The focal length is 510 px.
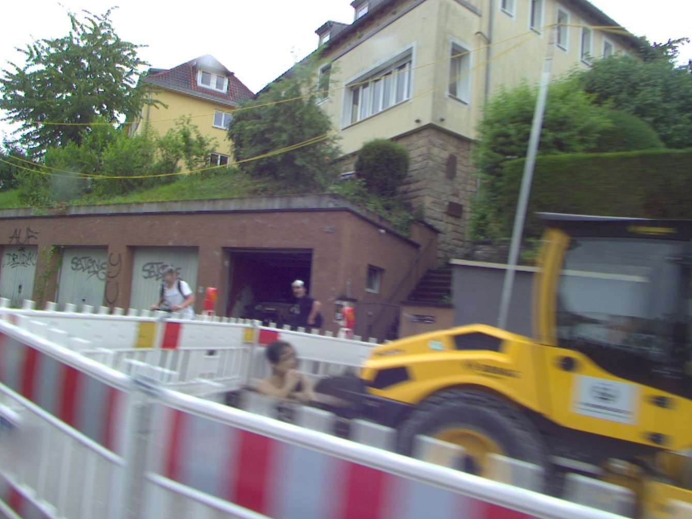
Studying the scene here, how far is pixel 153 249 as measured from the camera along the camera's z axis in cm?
1222

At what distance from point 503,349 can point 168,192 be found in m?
11.9

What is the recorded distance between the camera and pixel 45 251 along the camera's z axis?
13.5 meters

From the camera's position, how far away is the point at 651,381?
4.05 metres

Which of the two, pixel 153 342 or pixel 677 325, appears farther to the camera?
pixel 153 342

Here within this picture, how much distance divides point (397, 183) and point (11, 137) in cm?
1961

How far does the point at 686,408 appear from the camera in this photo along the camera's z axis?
156 inches

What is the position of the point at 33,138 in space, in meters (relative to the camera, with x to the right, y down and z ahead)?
(-18.00, -6.74, 28.56)

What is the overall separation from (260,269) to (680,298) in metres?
10.0

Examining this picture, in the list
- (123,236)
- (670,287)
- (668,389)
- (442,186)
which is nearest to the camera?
(668,389)

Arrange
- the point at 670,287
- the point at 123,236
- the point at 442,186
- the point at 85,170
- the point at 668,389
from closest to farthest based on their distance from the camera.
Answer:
the point at 668,389, the point at 670,287, the point at 123,236, the point at 442,186, the point at 85,170

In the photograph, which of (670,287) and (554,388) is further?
(670,287)

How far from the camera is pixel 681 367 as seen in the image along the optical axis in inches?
159

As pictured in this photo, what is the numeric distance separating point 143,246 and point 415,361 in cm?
930

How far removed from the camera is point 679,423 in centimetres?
398

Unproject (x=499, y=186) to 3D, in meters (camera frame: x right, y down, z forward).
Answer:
(3.08, -1.42, 10.68)

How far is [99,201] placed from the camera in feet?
50.0

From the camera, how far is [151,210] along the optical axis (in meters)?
12.7

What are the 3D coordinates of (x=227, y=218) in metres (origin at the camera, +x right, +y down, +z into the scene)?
(-2.61, -0.87, 11.07)

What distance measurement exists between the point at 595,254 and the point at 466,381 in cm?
194

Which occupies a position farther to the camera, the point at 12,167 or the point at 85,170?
the point at 12,167

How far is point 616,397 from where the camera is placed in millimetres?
4106

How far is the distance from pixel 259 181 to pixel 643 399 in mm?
10826
